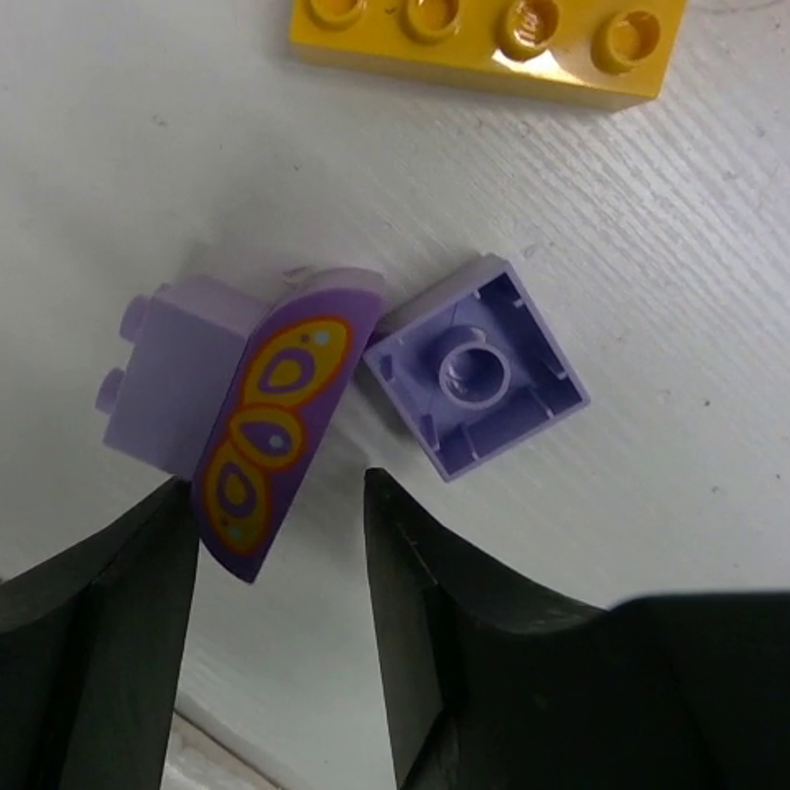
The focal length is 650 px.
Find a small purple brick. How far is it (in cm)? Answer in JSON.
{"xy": [468, 361], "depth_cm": 12.7}
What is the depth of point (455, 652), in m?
0.063
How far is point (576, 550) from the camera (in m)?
0.156
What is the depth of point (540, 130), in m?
0.129
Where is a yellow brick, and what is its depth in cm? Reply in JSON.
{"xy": [599, 53], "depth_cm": 10.5}
